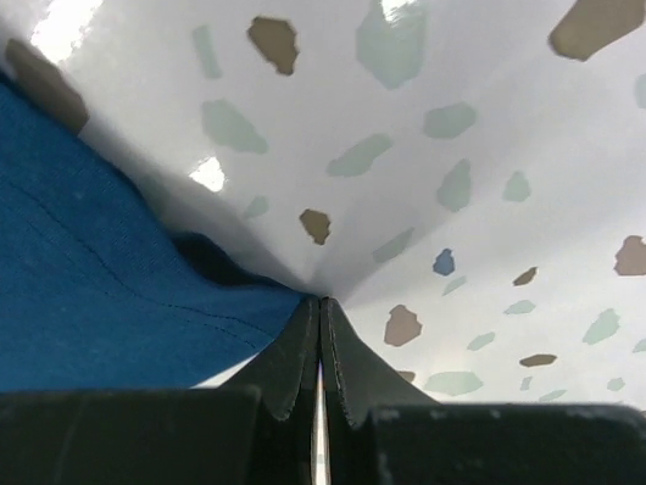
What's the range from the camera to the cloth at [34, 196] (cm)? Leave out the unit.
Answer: 11.2
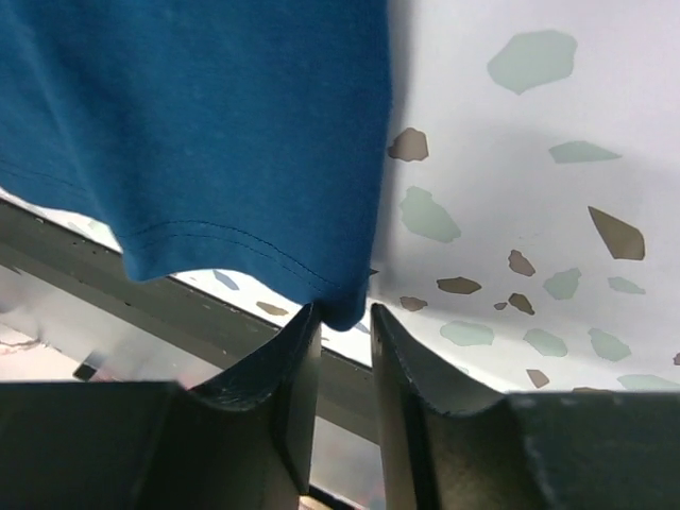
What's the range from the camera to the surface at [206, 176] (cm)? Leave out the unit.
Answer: 12.5
